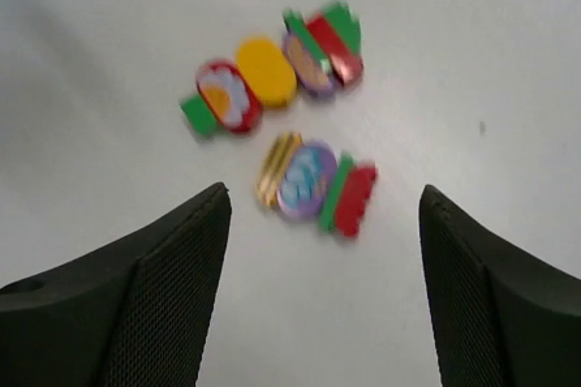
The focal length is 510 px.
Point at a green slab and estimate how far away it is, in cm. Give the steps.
Location: (201, 117)
Edges: (188, 98), (210, 134)
Apparent size = sqrt((210 - 188)^2 + (134 - 98)^2) = 42 px
Physical size: about 3.5 cm
Depth = focal length * physical size / apparent size = 510 * 3.5 / 42 = 42.5 cm
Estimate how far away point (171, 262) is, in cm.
10.0
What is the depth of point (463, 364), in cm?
9.4
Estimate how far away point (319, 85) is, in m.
0.429
